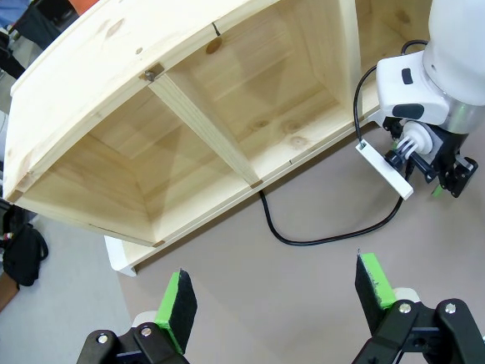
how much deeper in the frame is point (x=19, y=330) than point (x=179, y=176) Around 1339 mm deeper.
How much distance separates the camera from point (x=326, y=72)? 416 mm.
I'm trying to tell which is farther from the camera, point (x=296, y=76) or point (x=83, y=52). That's point (x=296, y=76).
